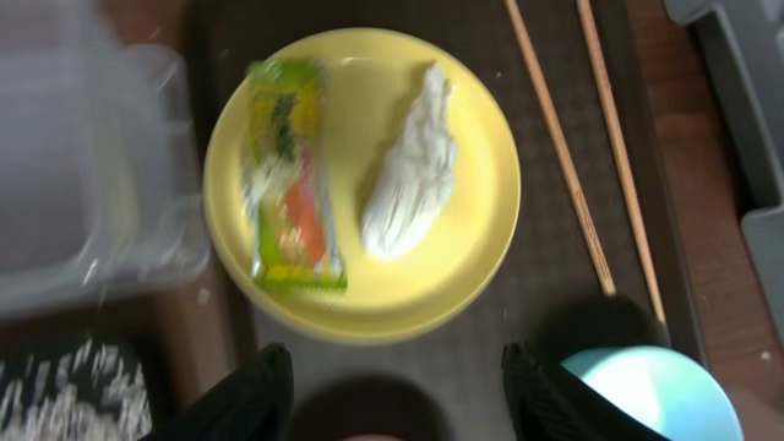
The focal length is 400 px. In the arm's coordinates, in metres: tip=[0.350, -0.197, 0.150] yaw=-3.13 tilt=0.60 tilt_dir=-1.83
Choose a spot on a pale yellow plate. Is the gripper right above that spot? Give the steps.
Pale yellow plate: pixel (409, 293)
Spot straight below the gripper: (349, 306)
Error right in the image ≈ 0.037 m
Error up in the image ≈ 0.008 m
Image right, in the arm's axes = (cos(yaw), sin(yaw)) = (cos(-3.13), sin(-3.13)) = (-1.000, -0.012)
Image up, in the arm's axes = (-sin(yaw), cos(yaw)) = (0.012, -1.000)
Move = error right × image right + error up × image up = 0.037 × (-1.000, -0.012) + 0.008 × (0.012, -1.000) = (-0.037, -0.008) m
New position = tip + move = (0.350, -0.197) + (-0.037, -0.008) = (0.313, -0.205) m
Length of the move = √((-0.037)² + (-0.008)²) = 0.038 m
Lined up (within 0.02 m)? 0.038 ≥ 0.02, so no
